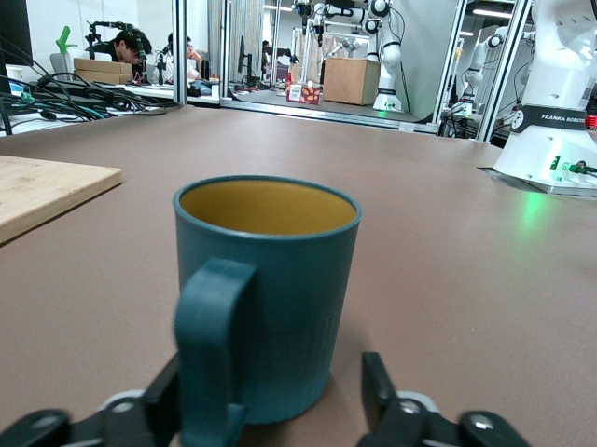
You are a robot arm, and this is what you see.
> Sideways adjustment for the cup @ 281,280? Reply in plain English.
Roughly 0.003 metres right.
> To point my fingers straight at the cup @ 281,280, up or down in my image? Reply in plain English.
That's a move up.
